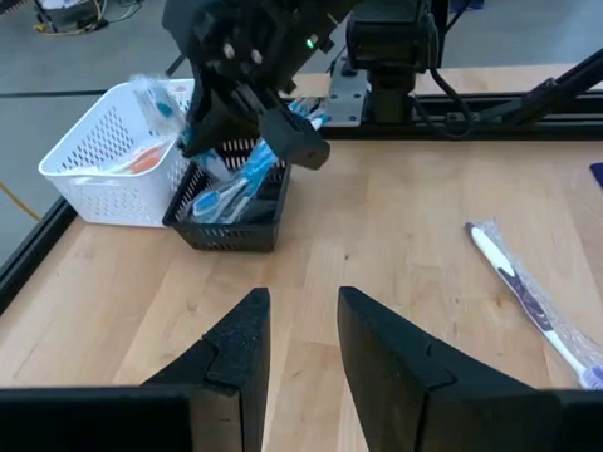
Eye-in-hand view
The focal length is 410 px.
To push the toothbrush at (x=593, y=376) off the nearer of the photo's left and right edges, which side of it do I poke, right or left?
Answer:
Left.
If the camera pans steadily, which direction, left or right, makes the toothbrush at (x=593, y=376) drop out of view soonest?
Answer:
Left.
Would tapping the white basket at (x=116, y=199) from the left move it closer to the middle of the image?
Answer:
Yes.
